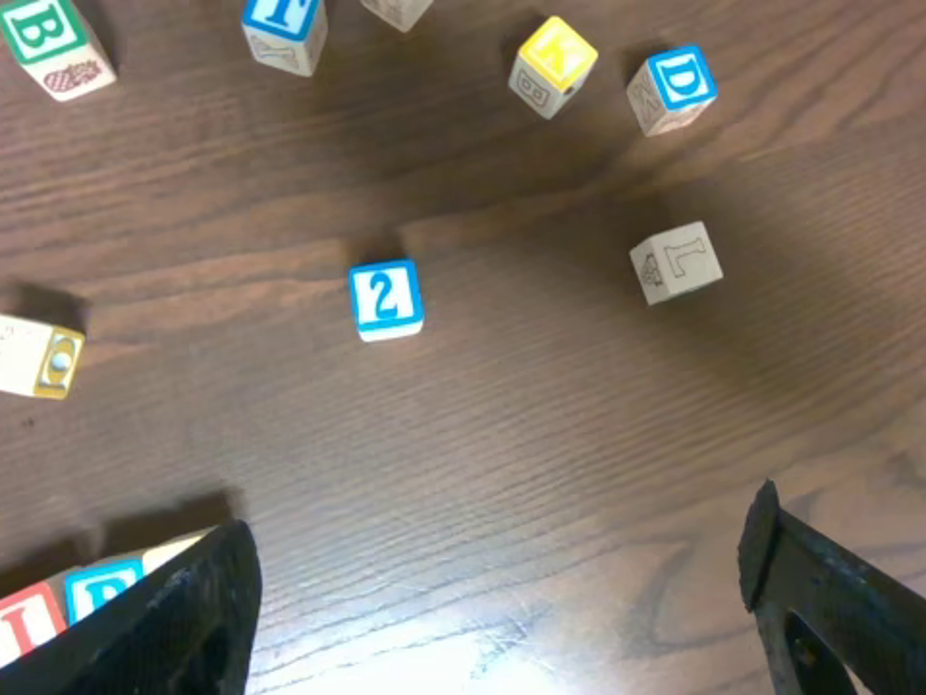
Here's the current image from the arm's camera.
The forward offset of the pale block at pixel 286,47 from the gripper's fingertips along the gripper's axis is 253mm.
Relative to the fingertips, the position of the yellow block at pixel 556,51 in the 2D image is higher.
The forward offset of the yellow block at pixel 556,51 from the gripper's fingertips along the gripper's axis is 266mm.
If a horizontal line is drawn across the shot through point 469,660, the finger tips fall above it.
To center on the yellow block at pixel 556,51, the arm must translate right.
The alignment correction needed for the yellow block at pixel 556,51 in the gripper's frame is 30mm to the right and 75mm up.
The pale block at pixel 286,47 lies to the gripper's left.
